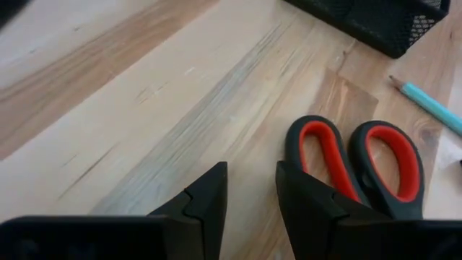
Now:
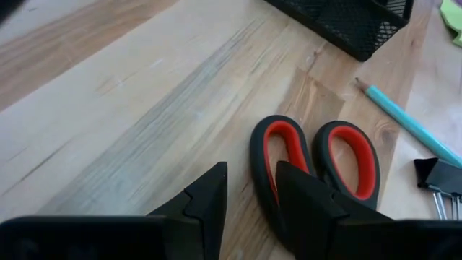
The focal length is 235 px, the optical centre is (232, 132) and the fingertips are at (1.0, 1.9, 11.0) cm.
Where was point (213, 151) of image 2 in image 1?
[247, 154]
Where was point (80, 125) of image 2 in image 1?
[122, 132]
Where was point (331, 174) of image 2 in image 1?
[370, 174]
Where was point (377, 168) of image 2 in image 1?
[420, 169]
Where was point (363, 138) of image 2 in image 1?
[403, 137]
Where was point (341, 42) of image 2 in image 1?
[372, 39]
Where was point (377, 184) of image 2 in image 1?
[421, 185]
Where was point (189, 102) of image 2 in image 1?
[221, 107]
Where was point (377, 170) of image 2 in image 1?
[421, 171]
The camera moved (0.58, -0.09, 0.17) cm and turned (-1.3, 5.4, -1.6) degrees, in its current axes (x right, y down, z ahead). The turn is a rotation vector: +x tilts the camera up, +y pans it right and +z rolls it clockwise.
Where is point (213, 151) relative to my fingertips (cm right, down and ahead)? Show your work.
Same point in image 1: (247, 154)
Lens distortion: small
With the camera's turn undone = (247, 154) rotated by (1.3, -5.4, 1.6) degrees = (224, 149)
Parallax in x = 224 - 213 = 11 px
Pixels from centre = 224 - 232 = -8 px
Depth = (focal length · move right - pixels from centre · move ahead) / parallax = (235 · 0.58 - (-8) · 0.17) / 11 = (136.3 - (-1.36)) / 11 = 137.66 / 11 = 12.5 cm
Right of the camera = (x - centre x) · depth / focal length = (213 - 232) · 12.5 / 235 = -1.0 cm
Down from the camera = (y - centre y) · depth / focal length = (151 - 132) · 12.5 / 235 = 1.0 cm
From the fingertips = (right, down, depth) - fingertips = (-1.0, 1.0, 12.5) - (1.0, 1.9, 11.0) = (-2.0, -0.9, 1.5) cm
Between the fingers? no
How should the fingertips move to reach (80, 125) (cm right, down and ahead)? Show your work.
Same point in image 1: (122, 132)
Lens distortion: small
With the camera's turn undone = (122, 132) rotated by (1.3, -5.4, 1.6) degrees = (94, 123)
Parallax in x = 94 - 80 = 14 px
Pixels from centre = 94 - 232 = -138 px
Depth = (focal length · move right - pixels from centre · move ahead) / parallax = (235 · 0.58 - (-138) · 0.17) / 14 = (136.3 - (-23.46)) / 14 = 159.76 / 14 = 11.4 cm
Right of the camera = (x - centre x) · depth / focal length = (80 - 232) · 11.4 / 235 = -7.4 cm
Down from the camera = (y - centre y) · depth / focal length = (125 - 132) · 11.4 / 235 = -0.3 cm
From the fingertips = (right, down, depth) - fingertips = (-7.4, -0.3, 11.4) - (1.0, 1.9, 11.0) = (-8.4, -2.2, 0.4) cm
Between the fingers? no
